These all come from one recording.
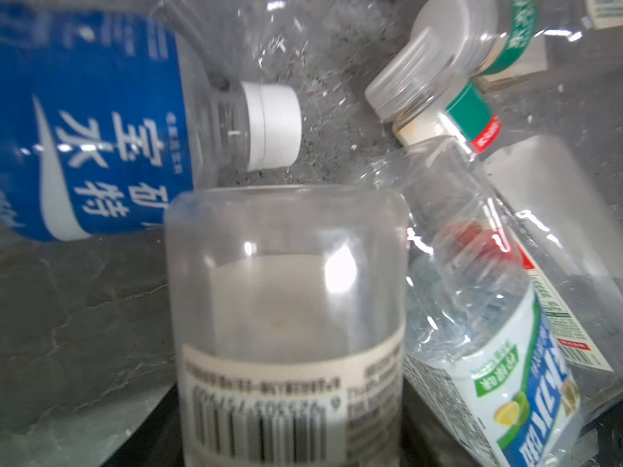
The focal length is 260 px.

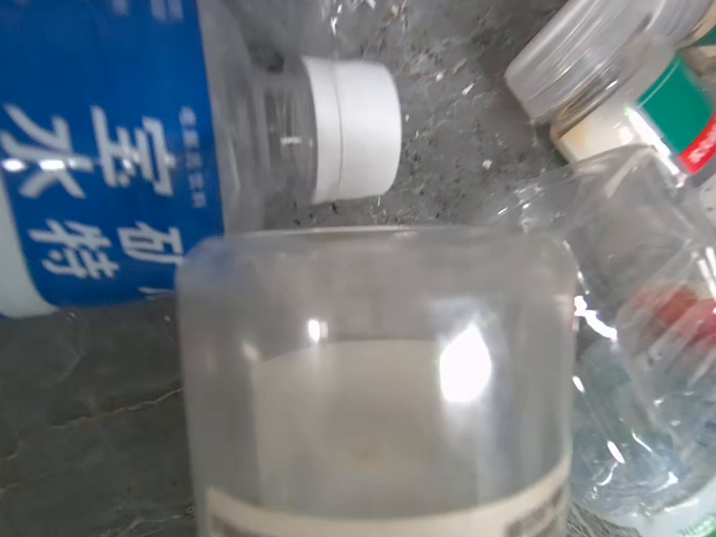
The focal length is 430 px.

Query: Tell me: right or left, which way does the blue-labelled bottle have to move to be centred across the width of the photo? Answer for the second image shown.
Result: right
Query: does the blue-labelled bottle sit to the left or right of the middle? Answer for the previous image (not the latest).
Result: left
